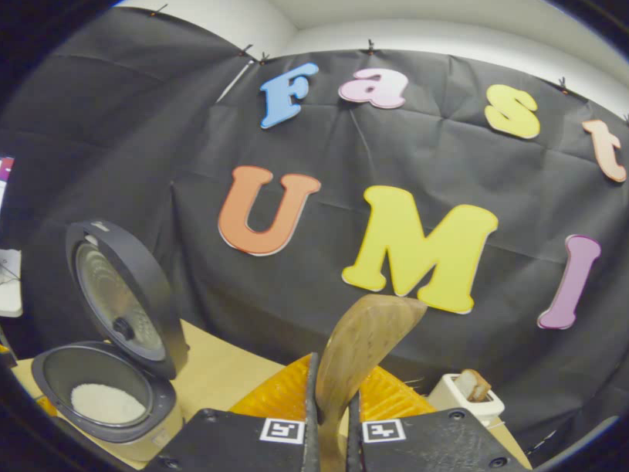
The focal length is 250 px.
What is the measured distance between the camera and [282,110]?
70.2cm

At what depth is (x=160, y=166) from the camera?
0.72 meters

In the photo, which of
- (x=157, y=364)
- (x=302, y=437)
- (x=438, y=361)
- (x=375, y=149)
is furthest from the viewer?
(x=375, y=149)

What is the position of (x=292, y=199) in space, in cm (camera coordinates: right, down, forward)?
(-6.0, -11.3, 68.1)

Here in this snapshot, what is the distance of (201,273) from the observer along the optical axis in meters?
0.74

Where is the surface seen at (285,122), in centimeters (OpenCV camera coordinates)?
(-9.0, -40.0, 71.7)

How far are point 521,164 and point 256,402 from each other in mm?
806

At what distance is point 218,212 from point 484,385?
2.897ft

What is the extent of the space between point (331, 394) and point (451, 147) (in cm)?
71.6

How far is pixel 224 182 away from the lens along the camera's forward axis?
2.427 ft

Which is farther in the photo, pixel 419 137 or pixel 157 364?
pixel 419 137

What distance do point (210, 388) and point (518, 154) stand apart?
41.90 inches

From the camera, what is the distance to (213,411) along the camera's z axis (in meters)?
0.07

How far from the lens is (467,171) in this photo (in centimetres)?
57.0

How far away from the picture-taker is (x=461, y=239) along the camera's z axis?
0.55 meters

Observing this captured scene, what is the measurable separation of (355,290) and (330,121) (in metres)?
0.55

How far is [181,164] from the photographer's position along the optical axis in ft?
2.43

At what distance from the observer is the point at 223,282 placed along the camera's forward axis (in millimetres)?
713

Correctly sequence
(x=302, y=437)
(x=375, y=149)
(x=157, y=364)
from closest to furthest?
(x=302, y=437)
(x=157, y=364)
(x=375, y=149)

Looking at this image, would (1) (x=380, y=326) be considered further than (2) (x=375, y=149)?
No

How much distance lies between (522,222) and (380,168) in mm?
416

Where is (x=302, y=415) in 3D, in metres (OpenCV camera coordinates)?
(-0.005, 0.075, 0.072)

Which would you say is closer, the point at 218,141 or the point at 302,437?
the point at 302,437
